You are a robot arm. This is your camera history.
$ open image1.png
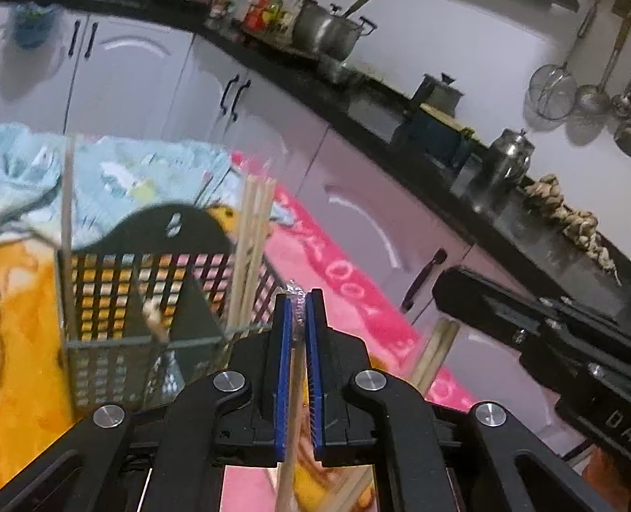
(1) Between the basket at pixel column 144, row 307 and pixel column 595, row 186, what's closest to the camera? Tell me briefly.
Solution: The basket at pixel column 144, row 307, by the look of it.
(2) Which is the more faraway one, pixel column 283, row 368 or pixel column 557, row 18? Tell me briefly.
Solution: Pixel column 557, row 18 is the farther one.
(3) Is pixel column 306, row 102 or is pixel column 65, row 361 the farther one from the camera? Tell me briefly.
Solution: Pixel column 306, row 102, I'd say.
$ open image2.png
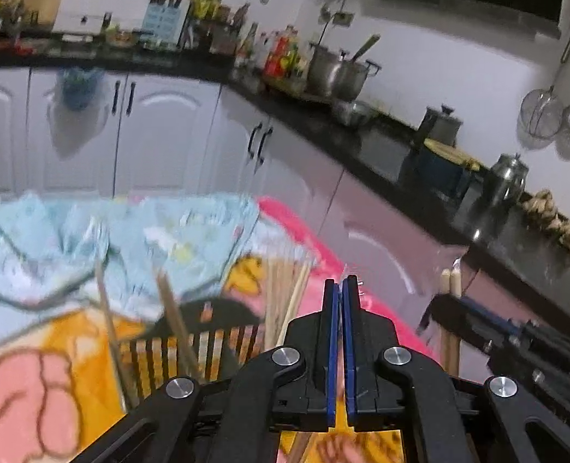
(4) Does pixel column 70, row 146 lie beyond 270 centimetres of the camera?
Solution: No.
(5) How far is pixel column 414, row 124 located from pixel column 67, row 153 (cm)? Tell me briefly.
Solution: Roughly 139.8 centimetres.
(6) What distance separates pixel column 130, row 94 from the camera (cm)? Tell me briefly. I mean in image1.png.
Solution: I'd say 119.5 centimetres.
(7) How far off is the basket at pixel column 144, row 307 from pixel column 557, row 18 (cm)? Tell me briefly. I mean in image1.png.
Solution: My estimate is 123.1 centimetres.
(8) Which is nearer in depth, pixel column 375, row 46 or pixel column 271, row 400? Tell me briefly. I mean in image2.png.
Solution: That would be pixel column 271, row 400.
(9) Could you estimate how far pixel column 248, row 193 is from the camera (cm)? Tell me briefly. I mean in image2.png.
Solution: It's roughly 115.8 centimetres from the lens.
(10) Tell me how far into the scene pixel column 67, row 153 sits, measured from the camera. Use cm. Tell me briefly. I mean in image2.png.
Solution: It's about 113.1 centimetres away.
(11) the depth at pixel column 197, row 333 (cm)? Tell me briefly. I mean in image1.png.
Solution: Pixel column 197, row 333 sits about 28.8 centimetres away.
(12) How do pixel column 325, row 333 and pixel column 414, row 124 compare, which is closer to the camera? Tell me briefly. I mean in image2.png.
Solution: Pixel column 325, row 333, by the look of it.
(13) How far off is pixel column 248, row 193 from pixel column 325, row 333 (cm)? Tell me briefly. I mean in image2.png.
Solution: ~108.7 centimetres
